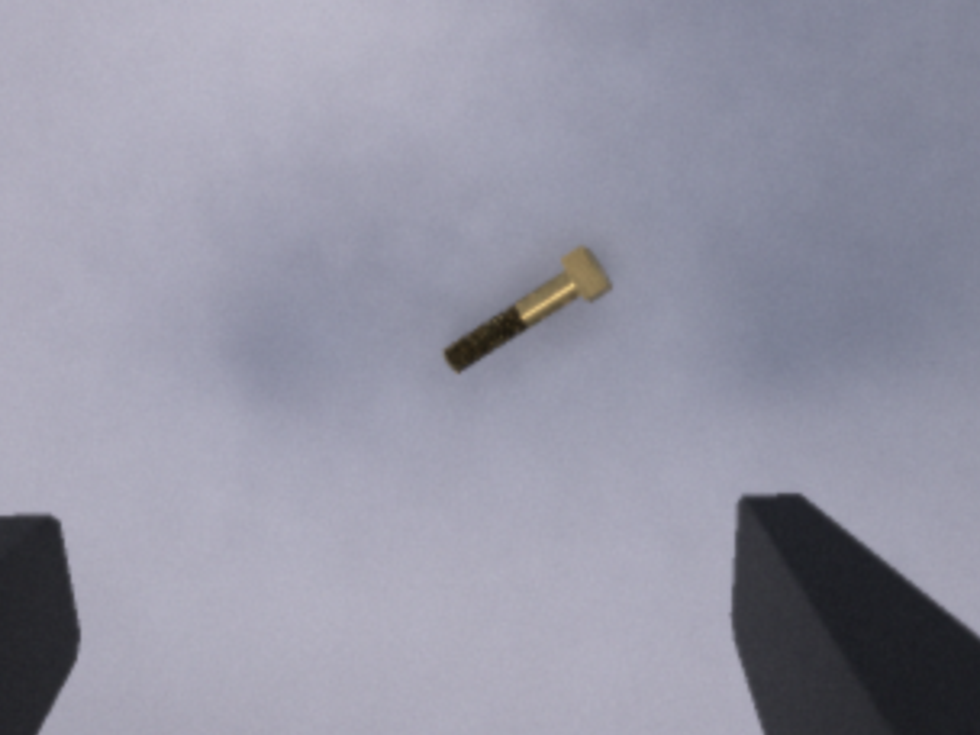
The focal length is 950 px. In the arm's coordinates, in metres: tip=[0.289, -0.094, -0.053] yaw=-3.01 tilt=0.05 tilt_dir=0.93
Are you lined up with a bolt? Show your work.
Bolt: pixel (533, 307)
Going straight down, the gripper lands at: (441, 390)
Offset right in the picture: about 0.013 m
Offset up in the picture: about 0.014 m
Picture right, in the arm's axes = (cos(yaw), sin(yaw)) = (cos(-3.01), sin(-3.01)) = (-0.991, -0.131)
Picture up, in the arm's axes = (-sin(yaw), cos(yaw)) = (0.131, -0.991)
Move = offset right * picture right + offset up * picture up = 0.013 * (-0.991, -0.131) + 0.014 * (0.131, -0.991) = (-0.011, -0.016) m
Goal = tip + move = (0.289, -0.094) + (-0.011, -0.016) = (0.278, -0.110) m
Length of the move = sqrt((-0.011)^2 + (-0.016)^2) = 0.019 m
Lined up (within 0.02 m)? 0.019 < 0.02, so yes
